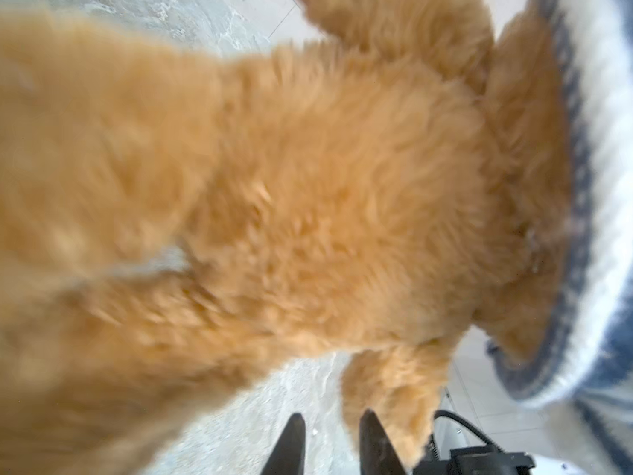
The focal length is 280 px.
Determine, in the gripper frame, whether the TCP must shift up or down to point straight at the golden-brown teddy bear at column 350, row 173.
Go up.
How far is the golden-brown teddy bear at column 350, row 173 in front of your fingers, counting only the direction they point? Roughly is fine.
2 centimeters more.
